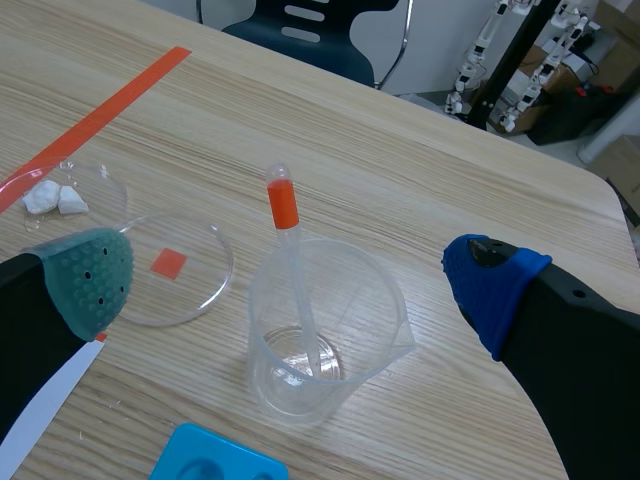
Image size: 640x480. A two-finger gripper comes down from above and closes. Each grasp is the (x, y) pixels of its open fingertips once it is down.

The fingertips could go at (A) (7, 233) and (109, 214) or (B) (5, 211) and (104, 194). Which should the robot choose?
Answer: B

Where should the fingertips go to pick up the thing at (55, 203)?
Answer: [[53, 179], [61, 225]]

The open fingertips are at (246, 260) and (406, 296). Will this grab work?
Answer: Yes

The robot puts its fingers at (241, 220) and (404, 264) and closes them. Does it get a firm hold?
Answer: Yes

